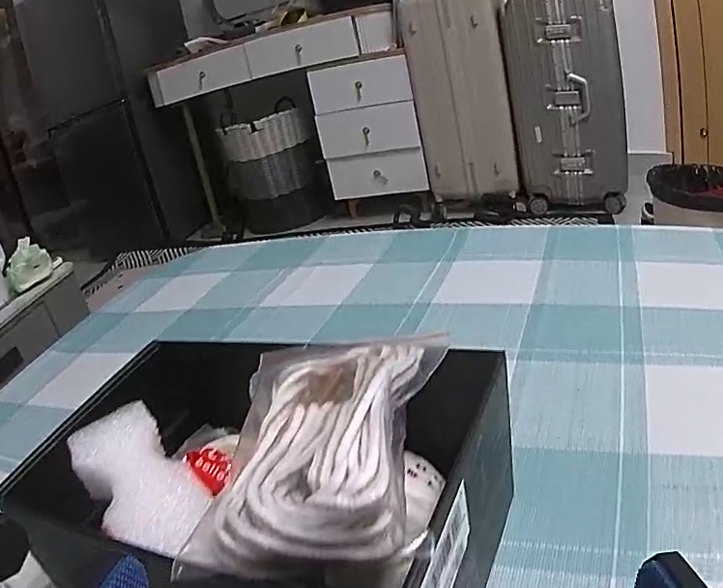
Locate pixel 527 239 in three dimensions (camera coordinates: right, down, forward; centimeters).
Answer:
(14.4, -5.0, 50.8)

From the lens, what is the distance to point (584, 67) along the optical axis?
1591 mm

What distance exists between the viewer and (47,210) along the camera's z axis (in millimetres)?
2682

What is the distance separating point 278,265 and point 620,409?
370 mm

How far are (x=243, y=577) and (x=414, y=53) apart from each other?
1.835m

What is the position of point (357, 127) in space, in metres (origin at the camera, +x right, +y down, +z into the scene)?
(-0.018, -0.564, 1.951)

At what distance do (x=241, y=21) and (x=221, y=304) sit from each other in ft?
6.321

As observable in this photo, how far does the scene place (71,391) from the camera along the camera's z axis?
1.398 feet

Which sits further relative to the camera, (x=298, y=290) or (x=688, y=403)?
(x=298, y=290)

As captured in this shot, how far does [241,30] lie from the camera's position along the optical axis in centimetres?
198.7

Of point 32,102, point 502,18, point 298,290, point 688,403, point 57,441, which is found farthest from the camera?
point 32,102

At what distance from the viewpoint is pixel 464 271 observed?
18.54 inches

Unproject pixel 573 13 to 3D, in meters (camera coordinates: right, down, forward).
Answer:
(0.594, -0.845, 1.523)

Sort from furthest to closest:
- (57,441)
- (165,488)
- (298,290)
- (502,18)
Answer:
(502,18)
(298,290)
(57,441)
(165,488)

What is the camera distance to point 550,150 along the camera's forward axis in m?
1.747

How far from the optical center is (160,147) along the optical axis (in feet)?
7.403

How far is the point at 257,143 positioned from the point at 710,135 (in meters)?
1.695

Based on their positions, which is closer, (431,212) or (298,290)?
(298,290)

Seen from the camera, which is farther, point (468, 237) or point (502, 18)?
point (502, 18)

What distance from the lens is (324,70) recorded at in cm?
189.6

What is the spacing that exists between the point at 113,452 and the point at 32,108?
2.778m

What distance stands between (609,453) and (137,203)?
237.1cm

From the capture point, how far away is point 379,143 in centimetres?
195.2
